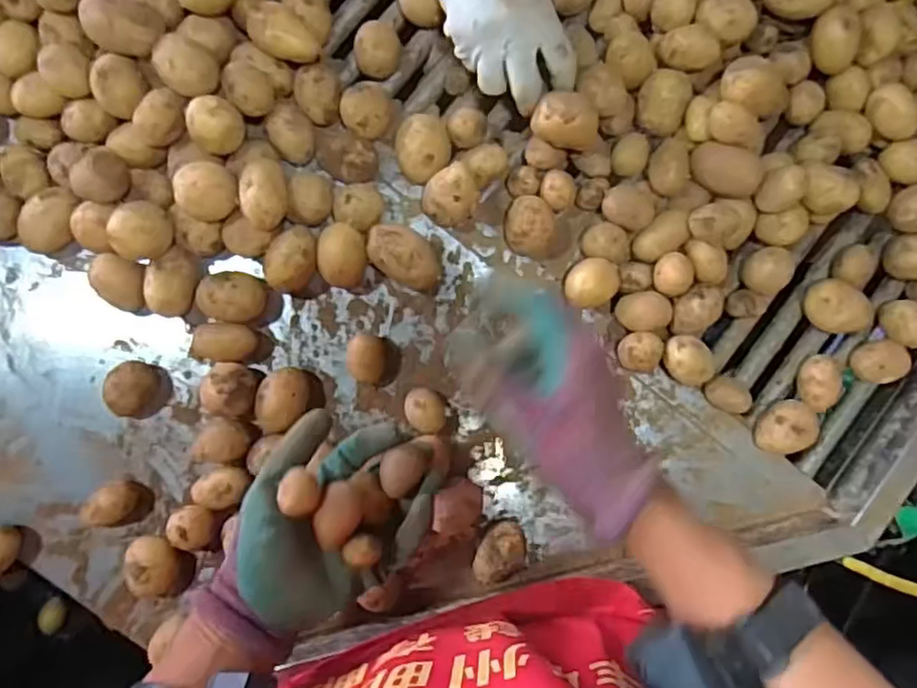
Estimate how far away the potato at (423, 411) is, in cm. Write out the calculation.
Edge pixels: (425, 387), (425, 434)
True size ~ 3.7 cm
Size in pixels = 434 - 387 = 47 px
Focal length ~ 640 px
Depth = focal length * true size / size in pixels = 640 * 3.7 / 47 = 50.4 cm
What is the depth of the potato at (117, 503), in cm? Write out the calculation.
Edge pixels: (79, 513), (154, 494)
True size ~ 5.9 cm
Size in pixels = sqrt((154 - 79)**2 + (513 - 494)**2) = 77 px
Depth = focal length * true size / size in pixels = 640 * 5.9 / 77 = 49.0 cm
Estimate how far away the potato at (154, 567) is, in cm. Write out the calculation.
Edge pixels: (122, 566), (195, 566)
True size ~ 5.6 cm
Size in pixels = 195 - 122 = 73 px
Depth = focal length * true size / size in pixels = 640 * 5.6 / 73 = 49.1 cm
